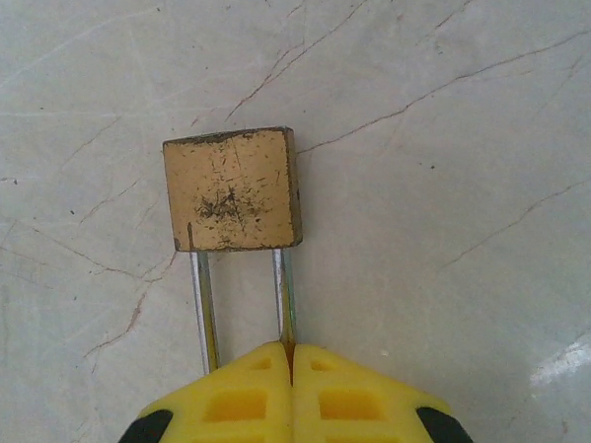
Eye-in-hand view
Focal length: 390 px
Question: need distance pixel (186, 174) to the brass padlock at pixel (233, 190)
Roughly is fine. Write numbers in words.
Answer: One centimetre

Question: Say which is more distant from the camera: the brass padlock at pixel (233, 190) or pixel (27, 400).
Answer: Pixel (27, 400)

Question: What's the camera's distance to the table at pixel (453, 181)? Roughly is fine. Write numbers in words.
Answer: Eight centimetres

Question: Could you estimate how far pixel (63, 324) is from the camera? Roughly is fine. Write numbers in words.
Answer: Eleven centimetres

